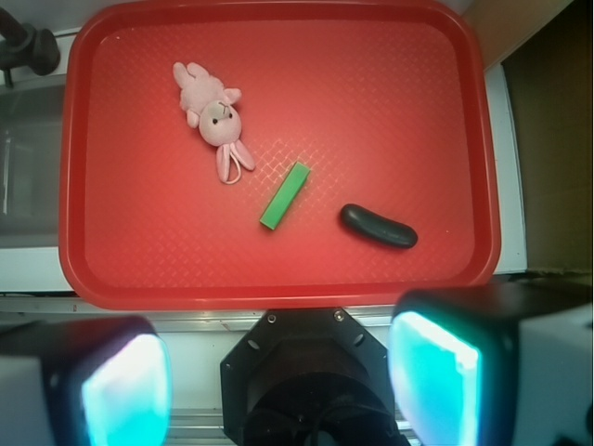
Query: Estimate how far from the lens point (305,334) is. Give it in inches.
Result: 10.5 inches
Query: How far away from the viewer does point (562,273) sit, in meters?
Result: 0.253 meters
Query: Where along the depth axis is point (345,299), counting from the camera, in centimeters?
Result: 27.3 centimeters
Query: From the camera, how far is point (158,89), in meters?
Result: 0.293 meters
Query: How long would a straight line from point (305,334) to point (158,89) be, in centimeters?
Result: 27.0 centimeters
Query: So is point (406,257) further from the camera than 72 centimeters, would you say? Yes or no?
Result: no
